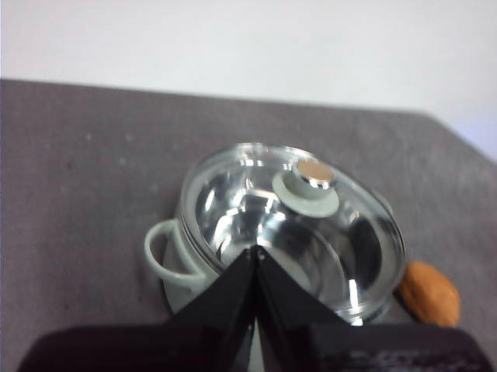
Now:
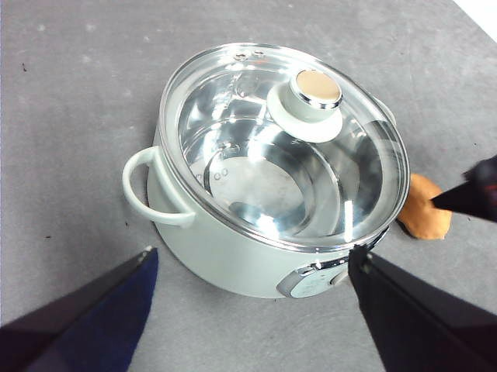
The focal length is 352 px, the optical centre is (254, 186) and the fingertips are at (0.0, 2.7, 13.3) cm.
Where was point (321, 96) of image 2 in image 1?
[318, 178]
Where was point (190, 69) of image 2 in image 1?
[209, 163]
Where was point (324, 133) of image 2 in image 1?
[323, 209]
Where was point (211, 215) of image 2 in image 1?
[219, 276]
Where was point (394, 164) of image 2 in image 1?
[391, 243]
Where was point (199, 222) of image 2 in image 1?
[207, 283]
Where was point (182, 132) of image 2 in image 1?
[200, 211]
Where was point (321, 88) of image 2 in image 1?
[318, 172]
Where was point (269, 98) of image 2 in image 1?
[275, 183]
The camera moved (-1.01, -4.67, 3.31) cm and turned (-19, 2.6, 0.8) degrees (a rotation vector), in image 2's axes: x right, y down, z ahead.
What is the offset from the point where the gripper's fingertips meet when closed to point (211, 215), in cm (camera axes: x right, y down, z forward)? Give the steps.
Same point in image 1: (219, 276)
Lens distortion: small
With the camera's turn undone = (219, 276) rotated by (19, -2.6, -0.8) degrees = (204, 158)
Parallax in y = 158 - 215 = -57 px
Pixels from centre = 158 - 186 = -28 px
Depth = (focal length * move down - pixels from centre * move ahead) / parallax = (352 * (-4.67) - (-28) * 3.31) / (-57) = (-1643.84 - (-92.68)) / (-57) = -1551.16 / (-57) = 27.2 cm
Right of the camera = (x - centre x) * depth / focal length = (211 - 254) * 27.2 / 352 = -3.3 cm
Down from the camera = (y - centre y) * depth / focal length = (215 - 186) * 27.2 / 352 = 2.2 cm
From the fingertips = (right, down, depth) - fingertips = (-3.3, 2.2, 27.2) - (0.0, 2.7, 13.3) = (-3.3, -0.5, 13.9) cm
Between the fingers? no
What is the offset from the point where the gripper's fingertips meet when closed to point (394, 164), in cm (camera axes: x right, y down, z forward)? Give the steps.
Same point in image 1: (391, 243)
Lens distortion: small
With the camera's turn undone = (391, 243) rotated by (19, -2.6, -0.8) degrees = (373, 123)
Parallax in y = 123 - 164 = -41 px
Pixels from centre = 123 - 186 = -63 px
Depth = (focal length * move down - pixels from centre * move ahead) / parallax = (352 * (-4.67) - (-63) * 3.31) / (-41) = (-1643.84 - (-208.53)) / (-41) = -1435.31 / (-41) = 35.0 cm
Right of the camera = (x - centre x) * depth / focal length = (394 - 254) * 35.0 / 352 = 13.9 cm
Down from the camera = (y - centre y) * depth / focal length = (164 - 186) * 35.0 / 352 = -2.2 cm
From the fingertips = (right, down, depth) - fingertips = (13.9, -2.2, 35.0) - (0.0, 2.7, 13.3) = (13.9, -4.9, 21.7) cm
Between the fingers? no
